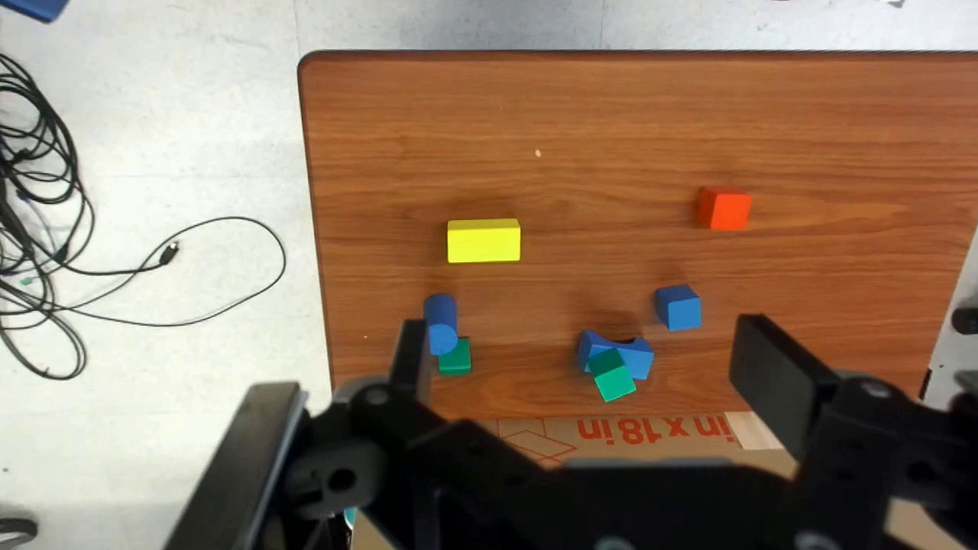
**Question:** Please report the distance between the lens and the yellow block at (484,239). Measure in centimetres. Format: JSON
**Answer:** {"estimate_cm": 46.9}

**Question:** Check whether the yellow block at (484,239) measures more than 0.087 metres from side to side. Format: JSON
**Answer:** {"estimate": false}

